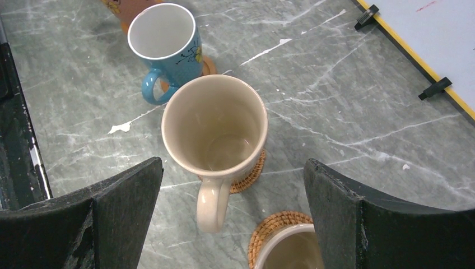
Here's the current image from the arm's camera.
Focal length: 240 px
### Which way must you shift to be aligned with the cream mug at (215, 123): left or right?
left

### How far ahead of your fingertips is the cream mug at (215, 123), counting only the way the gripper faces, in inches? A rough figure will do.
5 inches

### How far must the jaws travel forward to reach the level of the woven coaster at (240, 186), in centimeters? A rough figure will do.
8 centimeters

